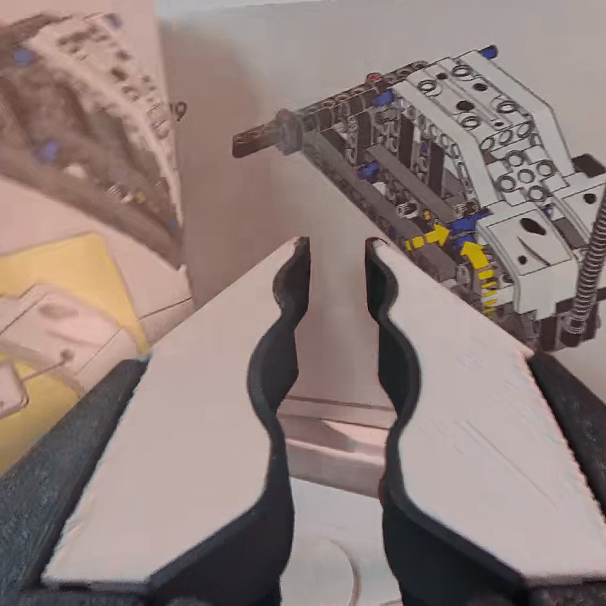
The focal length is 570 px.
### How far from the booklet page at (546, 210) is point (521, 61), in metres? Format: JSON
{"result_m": 0.040}

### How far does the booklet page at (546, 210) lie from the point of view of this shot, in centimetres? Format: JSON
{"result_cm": 14.5}

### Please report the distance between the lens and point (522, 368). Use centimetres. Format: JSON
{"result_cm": 9.1}

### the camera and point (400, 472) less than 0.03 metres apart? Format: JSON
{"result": false}

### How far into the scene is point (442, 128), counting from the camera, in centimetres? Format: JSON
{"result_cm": 15.6}

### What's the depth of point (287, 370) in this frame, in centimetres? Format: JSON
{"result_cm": 10.8}

